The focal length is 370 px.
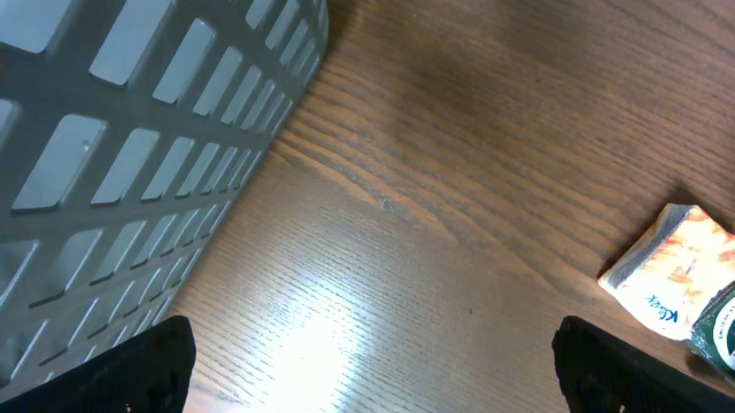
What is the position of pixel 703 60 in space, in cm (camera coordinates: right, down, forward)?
(22.8, -10.1, 25.3)

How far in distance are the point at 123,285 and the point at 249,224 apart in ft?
0.356

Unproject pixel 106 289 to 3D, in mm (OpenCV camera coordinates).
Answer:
(-120, 37, 167)

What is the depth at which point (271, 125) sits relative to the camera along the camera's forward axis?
0.252 meters

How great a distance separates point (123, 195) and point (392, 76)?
0.641ft

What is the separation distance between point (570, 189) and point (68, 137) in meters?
0.276

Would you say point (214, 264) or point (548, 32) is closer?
point (548, 32)

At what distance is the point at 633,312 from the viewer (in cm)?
24.0

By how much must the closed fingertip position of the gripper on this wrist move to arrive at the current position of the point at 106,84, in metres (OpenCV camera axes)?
(-0.069, -0.066, 0.002)

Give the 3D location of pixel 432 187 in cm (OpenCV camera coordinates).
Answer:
(4.4, -1.4, 27.1)

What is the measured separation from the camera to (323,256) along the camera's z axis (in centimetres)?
28.0

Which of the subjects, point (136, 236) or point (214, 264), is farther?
point (214, 264)

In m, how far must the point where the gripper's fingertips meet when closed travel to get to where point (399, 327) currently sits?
0.190

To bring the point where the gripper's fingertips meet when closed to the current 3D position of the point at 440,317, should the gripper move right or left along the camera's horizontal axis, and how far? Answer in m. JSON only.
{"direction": "right", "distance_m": 0.052}

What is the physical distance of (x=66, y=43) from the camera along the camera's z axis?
0.265ft

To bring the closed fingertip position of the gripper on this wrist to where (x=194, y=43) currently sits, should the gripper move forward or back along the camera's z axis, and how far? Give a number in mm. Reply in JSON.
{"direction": "forward", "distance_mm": 27}

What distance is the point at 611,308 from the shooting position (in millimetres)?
262

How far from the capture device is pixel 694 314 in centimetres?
23.3

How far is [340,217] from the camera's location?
278 millimetres

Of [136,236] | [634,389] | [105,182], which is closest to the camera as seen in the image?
[634,389]

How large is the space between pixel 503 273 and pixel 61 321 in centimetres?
25.0

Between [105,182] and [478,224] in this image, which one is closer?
[105,182]

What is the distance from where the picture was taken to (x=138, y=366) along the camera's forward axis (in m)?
0.076

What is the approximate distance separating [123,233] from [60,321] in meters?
0.041

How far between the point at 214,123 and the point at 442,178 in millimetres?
160

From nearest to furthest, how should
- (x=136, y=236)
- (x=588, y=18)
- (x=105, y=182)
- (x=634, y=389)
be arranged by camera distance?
1. (x=634, y=389)
2. (x=105, y=182)
3. (x=136, y=236)
4. (x=588, y=18)

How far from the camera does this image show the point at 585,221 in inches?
10.32
